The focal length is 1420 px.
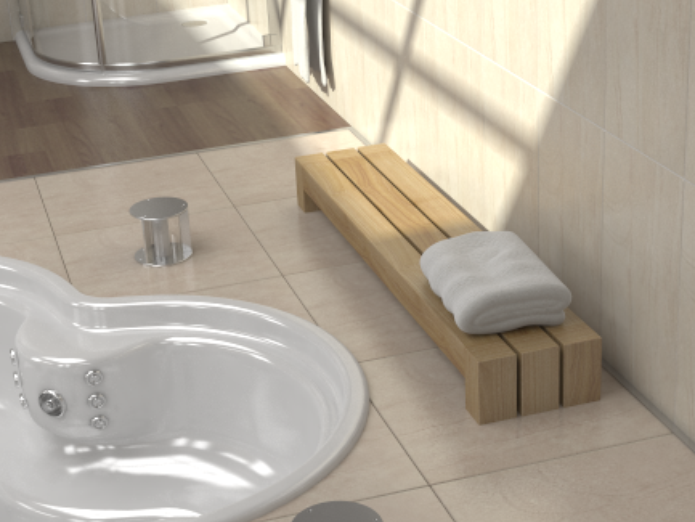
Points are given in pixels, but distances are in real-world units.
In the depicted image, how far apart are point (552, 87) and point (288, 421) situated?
3.10 ft

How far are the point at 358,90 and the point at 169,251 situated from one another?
3.44ft

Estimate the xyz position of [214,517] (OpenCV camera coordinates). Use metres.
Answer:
(-0.23, 0.45, 2.51)

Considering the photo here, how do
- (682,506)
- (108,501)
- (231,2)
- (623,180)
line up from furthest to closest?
(231,2), (108,501), (623,180), (682,506)

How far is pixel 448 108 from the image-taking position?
3.65 m

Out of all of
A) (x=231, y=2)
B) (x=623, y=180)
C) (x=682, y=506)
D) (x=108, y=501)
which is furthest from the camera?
(x=231, y=2)

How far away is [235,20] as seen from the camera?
201 inches

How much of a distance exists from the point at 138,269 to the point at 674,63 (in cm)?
156

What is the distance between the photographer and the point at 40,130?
183 inches

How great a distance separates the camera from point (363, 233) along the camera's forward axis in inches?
132

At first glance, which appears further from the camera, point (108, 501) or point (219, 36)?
point (219, 36)

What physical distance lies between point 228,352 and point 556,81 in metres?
0.96

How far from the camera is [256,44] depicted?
5.16 m

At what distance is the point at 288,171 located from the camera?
4168 millimetres

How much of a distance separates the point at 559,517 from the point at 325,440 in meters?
0.56

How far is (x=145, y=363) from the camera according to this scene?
10.9 ft

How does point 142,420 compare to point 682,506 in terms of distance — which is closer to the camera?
point 682,506

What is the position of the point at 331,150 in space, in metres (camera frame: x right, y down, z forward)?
(-0.05, -0.34, 4.31)

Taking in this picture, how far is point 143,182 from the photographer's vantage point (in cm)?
414

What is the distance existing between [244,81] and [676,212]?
2668 millimetres

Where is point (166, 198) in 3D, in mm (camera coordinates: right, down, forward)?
(-468, -161, 3647)

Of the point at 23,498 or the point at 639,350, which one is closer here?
the point at 639,350

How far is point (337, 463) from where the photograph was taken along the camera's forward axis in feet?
8.81
